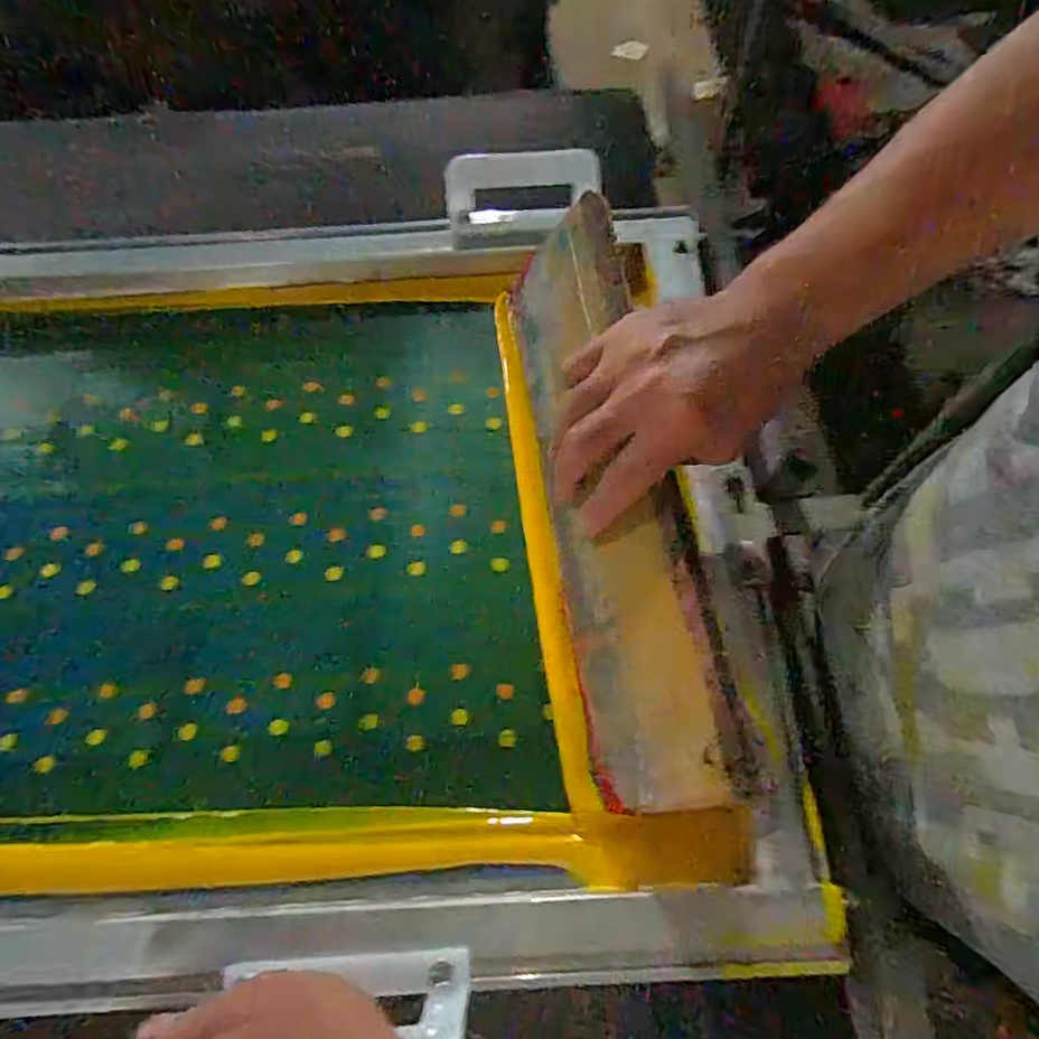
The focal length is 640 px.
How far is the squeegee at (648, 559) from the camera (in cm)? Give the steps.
Opposite edges: (573, 200), (714, 809)
True size ~ 39.1 cm
Apparent size = sqrt((714 - 573)**2 + (809 - 200)**2) = 625 px
Distance from the camera = focal length * true size / apparent size = 640 * 39.1 / 625 = 40.0 cm
